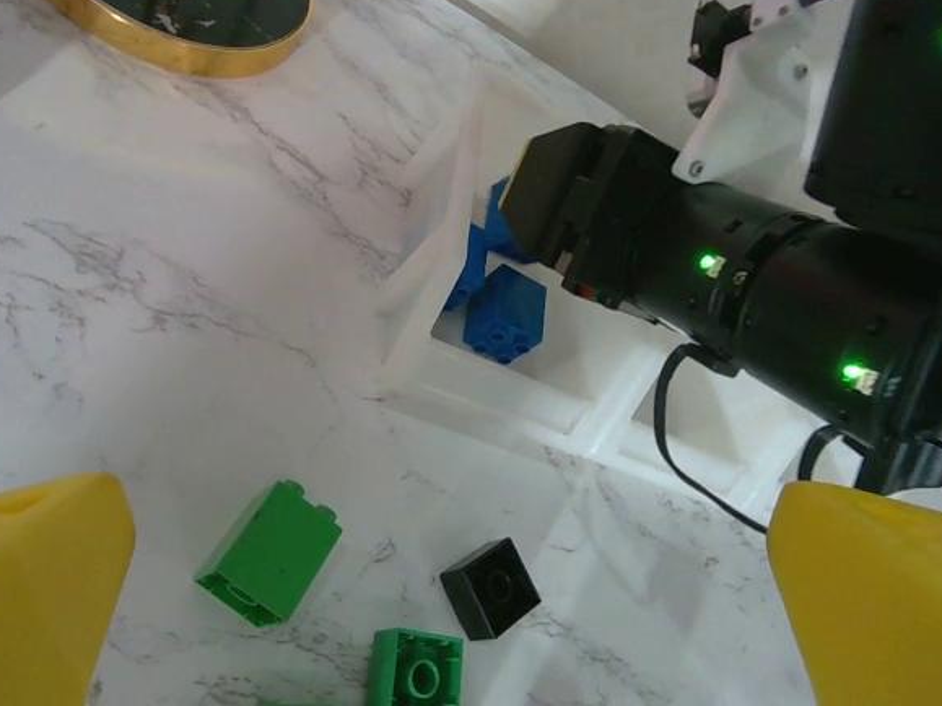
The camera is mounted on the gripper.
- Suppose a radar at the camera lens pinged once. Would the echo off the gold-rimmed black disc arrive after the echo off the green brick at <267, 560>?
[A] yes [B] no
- [A] yes
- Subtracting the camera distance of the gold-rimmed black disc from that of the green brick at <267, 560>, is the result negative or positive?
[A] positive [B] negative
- [B] negative
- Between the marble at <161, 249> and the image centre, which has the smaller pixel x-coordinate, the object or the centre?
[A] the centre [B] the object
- [B] the object
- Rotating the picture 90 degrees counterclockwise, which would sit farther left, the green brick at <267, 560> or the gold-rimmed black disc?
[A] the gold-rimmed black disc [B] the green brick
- [A] the gold-rimmed black disc
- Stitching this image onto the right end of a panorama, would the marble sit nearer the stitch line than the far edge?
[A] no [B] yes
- [B] yes
